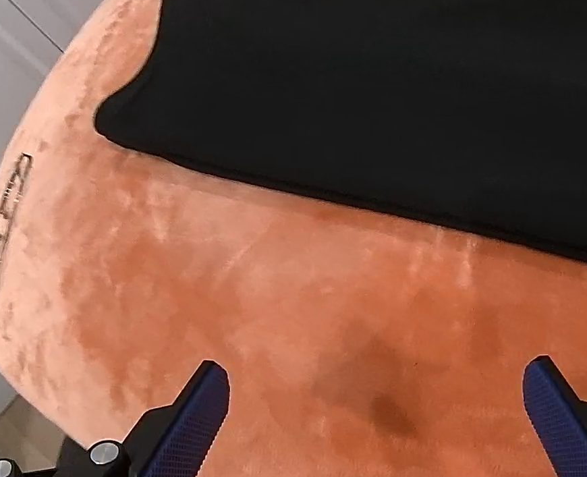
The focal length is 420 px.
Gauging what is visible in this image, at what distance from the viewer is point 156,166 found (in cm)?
27.9

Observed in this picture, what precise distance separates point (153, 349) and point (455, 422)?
0.551 feet

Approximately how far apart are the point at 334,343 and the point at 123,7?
42.6 cm

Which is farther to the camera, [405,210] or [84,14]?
[84,14]

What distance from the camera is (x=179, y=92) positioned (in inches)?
11.01

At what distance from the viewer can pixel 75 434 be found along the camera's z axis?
23.7 cm

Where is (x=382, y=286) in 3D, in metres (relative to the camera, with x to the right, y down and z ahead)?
(0.043, 0.023, 0.201)

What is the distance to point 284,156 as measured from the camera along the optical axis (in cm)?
23.6

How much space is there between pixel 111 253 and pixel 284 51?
0.574 feet

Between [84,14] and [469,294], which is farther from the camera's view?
[84,14]

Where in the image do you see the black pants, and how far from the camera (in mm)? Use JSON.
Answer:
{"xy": [484, 118], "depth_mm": 214}

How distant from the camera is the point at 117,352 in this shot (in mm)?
239

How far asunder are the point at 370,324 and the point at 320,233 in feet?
0.180

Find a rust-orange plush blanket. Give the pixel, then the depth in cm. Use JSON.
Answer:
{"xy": [389, 314], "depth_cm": 19.5}

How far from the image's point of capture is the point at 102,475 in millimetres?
68

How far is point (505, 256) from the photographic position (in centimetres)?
18.7

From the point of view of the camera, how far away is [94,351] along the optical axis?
0.246 m

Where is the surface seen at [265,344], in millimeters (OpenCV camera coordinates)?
(-15, 53, 210)
